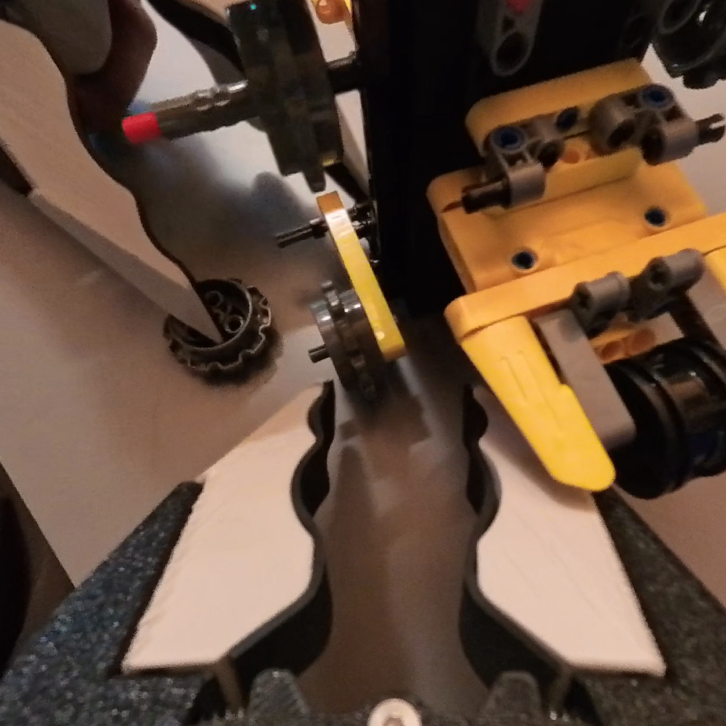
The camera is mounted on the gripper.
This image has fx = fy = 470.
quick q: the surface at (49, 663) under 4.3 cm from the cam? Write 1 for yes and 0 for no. 0
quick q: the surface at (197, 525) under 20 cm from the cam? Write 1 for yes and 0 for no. 1
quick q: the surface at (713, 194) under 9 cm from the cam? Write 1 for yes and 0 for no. 0
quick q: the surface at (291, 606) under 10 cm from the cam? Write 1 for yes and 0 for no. 1
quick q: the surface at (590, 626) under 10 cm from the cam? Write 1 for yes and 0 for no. 1
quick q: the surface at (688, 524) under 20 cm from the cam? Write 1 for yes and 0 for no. 1
